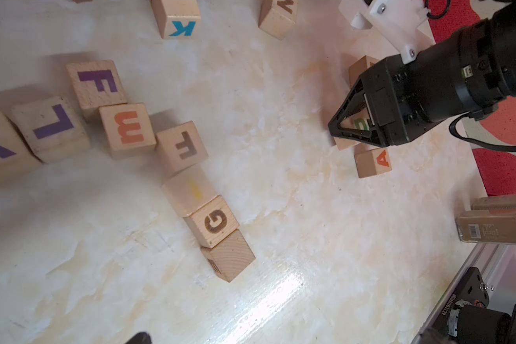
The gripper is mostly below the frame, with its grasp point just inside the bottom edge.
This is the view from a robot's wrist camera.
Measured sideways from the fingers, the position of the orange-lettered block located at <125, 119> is 110 mm left.
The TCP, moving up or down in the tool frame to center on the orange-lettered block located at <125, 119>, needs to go 48 mm up.
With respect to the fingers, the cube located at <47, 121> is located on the left.
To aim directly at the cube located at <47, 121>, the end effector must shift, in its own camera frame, up.
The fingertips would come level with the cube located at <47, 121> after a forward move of 102 mm.
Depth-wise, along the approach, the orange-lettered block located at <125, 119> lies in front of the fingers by 125 mm.
